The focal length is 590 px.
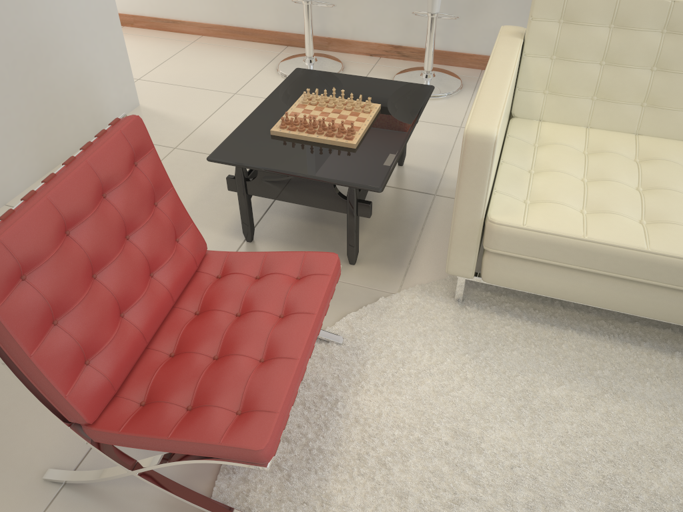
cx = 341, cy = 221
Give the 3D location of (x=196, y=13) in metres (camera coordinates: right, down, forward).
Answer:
(-1.08, -1.54, 4.39)

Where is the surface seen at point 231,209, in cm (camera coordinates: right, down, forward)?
(-50, -6, 269)

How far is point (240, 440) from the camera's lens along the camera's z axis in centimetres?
132

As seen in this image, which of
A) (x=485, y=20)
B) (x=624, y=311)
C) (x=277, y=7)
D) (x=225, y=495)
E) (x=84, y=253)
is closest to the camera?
(x=84, y=253)

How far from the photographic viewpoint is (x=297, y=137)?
7.71ft

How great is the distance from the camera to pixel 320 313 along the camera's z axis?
1.64 m

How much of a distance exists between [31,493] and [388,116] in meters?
1.82

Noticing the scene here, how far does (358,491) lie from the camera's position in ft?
5.34

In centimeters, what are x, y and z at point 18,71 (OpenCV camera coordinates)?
(-146, -67, 266)

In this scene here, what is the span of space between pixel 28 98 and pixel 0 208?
53cm

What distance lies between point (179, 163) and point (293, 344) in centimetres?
175

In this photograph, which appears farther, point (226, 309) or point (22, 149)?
point (22, 149)

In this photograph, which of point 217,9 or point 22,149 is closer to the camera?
point 22,149

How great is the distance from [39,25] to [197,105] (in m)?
0.99

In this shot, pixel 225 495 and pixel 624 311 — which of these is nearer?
pixel 225 495

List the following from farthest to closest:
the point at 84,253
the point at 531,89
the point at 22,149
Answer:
the point at 22,149 → the point at 531,89 → the point at 84,253

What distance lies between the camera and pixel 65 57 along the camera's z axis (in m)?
2.91

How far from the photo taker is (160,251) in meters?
1.71

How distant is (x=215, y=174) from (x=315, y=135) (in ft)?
2.61

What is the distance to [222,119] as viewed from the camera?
339cm

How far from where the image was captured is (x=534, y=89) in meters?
2.37

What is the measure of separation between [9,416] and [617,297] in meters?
1.96

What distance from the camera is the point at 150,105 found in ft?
11.6
